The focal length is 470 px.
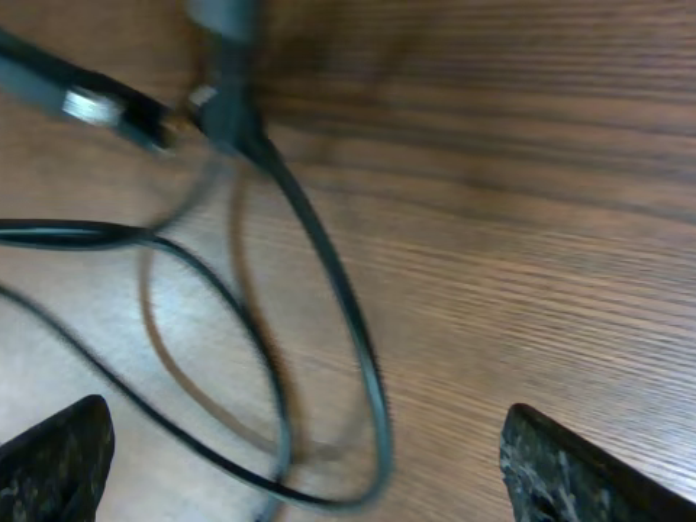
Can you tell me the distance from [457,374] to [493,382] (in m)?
0.012

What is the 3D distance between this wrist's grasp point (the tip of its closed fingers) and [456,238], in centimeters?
8.3

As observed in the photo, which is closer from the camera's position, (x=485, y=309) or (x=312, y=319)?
(x=485, y=309)

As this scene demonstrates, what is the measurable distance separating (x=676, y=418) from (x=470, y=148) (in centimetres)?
9.5

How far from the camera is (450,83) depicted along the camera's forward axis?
0.144 m

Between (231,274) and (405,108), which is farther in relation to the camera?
(231,274)

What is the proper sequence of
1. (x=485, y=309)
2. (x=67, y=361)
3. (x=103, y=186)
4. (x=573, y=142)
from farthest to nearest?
(x=67, y=361) → (x=103, y=186) → (x=485, y=309) → (x=573, y=142)

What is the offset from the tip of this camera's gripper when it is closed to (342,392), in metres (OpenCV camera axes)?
(0.006, 0.017, 0.091)

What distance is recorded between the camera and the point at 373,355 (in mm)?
176

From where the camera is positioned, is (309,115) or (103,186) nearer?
(309,115)

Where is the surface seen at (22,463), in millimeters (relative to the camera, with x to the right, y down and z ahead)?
(-48, 30, 65)

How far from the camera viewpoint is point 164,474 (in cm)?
25.0

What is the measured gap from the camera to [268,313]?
193 millimetres

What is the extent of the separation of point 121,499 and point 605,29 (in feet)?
1.072

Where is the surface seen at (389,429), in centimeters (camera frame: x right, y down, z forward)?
(1.5, 6.4, 18.0)

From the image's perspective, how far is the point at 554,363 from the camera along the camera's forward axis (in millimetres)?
149

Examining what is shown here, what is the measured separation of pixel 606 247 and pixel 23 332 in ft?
1.051

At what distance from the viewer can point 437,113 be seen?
14.7 cm

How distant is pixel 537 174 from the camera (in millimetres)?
139

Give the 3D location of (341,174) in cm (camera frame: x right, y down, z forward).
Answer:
(-0.3, -3.0, 16.5)

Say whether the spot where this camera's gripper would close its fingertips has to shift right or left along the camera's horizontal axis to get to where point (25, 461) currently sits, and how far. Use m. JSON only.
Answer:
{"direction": "left", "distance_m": 0.040}

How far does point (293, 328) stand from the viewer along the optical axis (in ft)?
0.620

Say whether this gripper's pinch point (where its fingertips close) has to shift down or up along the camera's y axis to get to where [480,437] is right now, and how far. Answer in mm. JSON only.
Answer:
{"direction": "down", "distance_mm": 26}

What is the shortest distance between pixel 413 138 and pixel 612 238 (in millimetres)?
64

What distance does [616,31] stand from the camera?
0.124 meters

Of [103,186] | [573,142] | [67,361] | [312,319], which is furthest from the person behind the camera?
[67,361]

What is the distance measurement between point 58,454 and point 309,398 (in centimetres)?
12.6
